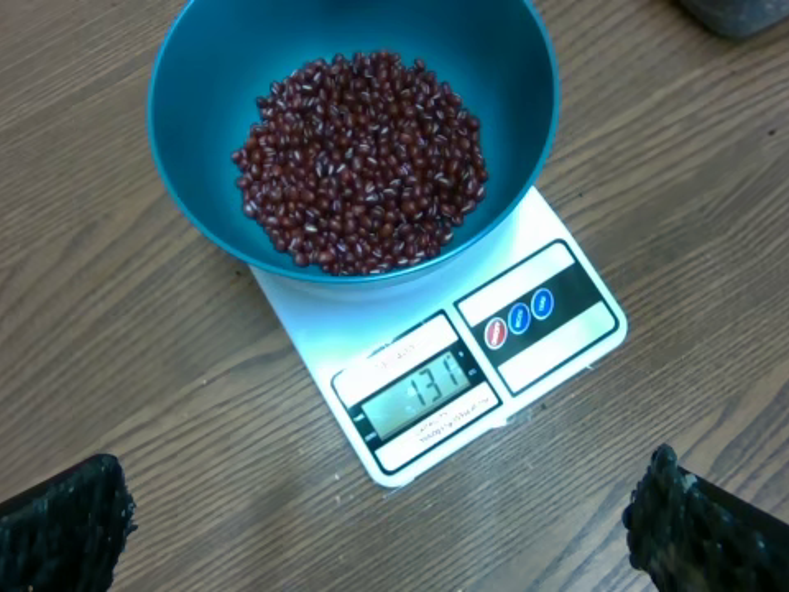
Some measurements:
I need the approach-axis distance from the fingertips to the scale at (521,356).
It's 15.7 cm.

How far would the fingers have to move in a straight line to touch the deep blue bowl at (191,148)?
The gap is 19.6 cm.

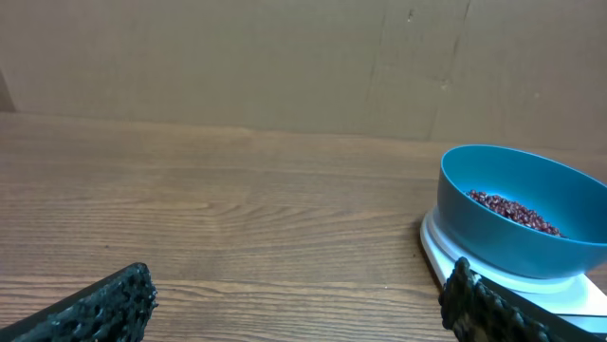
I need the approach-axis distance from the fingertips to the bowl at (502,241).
It's 13.5 cm.

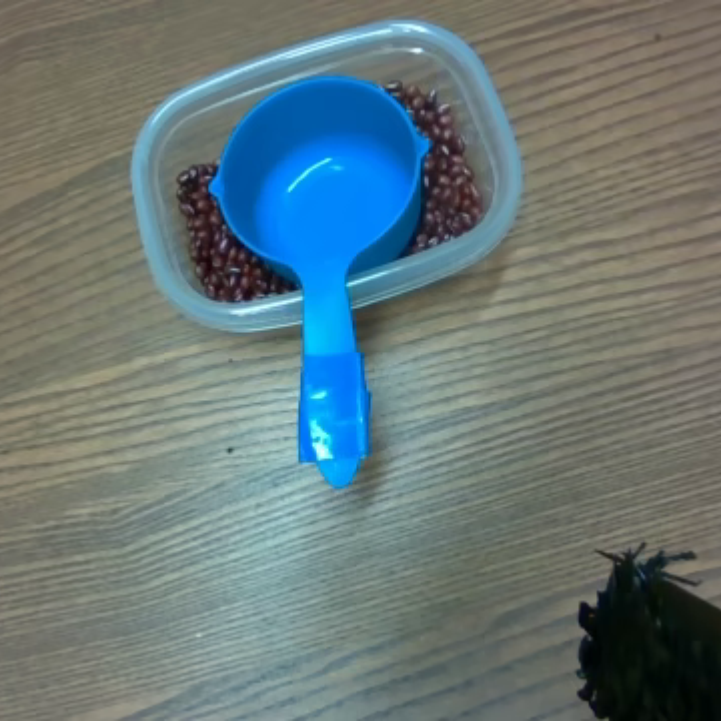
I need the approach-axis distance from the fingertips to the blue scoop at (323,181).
It's 25.0 cm.

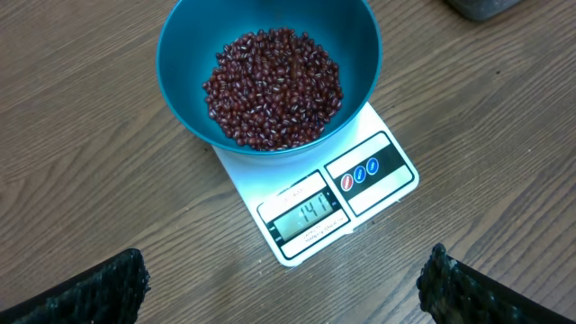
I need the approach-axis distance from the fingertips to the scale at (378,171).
It's 17.1 cm.

